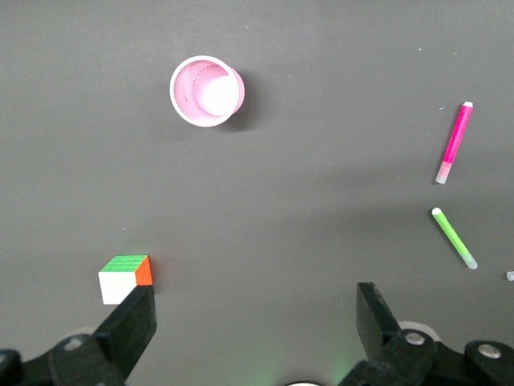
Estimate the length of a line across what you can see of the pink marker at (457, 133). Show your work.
Real size: about 13.4 cm
Opposite edges: (440, 183), (469, 102)
Apparent size = sqrt((469 - 440)^2 + (183 - 102)^2) = 86 px
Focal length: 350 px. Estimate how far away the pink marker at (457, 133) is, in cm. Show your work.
Depth = focal length * real size / apparent size = 350 * 13.4 / 86 = 54.5 cm
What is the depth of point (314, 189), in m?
0.57
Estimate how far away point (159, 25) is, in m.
0.52
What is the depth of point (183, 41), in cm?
52.5
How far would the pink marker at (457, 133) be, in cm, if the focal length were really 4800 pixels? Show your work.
Depth = focal length * real size / apparent size = 4800 * 13.4 / 86 = 747.9 cm
